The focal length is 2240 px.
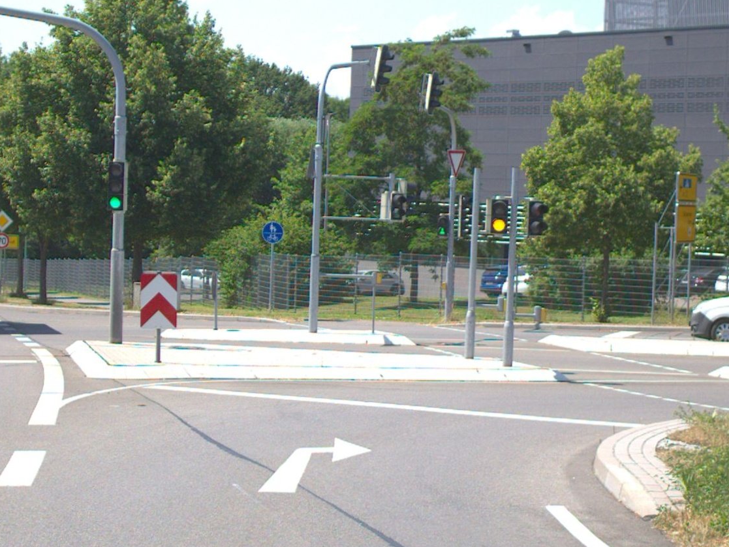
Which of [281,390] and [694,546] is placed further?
[281,390]

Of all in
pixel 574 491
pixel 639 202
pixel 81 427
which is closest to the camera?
pixel 574 491

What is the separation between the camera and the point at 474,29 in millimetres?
79498

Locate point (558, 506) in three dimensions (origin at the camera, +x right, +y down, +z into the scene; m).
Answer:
(1.24, 1.47, 14.26)

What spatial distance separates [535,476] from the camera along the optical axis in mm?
16194

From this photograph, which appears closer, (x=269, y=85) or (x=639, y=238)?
(x=639, y=238)

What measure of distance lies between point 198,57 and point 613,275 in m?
15.3

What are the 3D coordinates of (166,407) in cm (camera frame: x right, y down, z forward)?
(-210, 141, 2363)

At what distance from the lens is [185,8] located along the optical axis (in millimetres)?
70704

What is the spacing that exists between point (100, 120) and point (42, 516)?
57.0 metres

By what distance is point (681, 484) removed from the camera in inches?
573

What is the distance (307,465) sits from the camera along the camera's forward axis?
16907mm

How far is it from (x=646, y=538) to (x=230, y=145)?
5819 centimetres

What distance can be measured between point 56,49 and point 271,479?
185 feet

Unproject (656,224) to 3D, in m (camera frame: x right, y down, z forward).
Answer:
(7.85, -1.31, 60.53)

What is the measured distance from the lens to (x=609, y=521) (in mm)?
13410

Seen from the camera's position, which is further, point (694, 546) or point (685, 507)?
point (685, 507)

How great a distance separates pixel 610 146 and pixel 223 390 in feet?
118

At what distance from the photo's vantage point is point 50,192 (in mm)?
70502

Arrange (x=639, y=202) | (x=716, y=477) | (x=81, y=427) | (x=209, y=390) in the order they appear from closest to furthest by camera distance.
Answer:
(x=716, y=477) < (x=81, y=427) < (x=209, y=390) < (x=639, y=202)

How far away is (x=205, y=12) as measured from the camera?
7260cm

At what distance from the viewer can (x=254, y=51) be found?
71518 mm

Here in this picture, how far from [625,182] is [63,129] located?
720 inches
